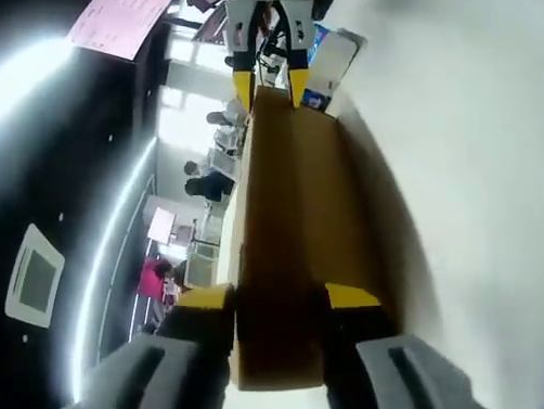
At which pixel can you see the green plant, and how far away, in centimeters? There isn't a green plant in this view.
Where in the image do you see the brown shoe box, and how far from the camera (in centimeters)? (289, 250), 12.6 centimeters
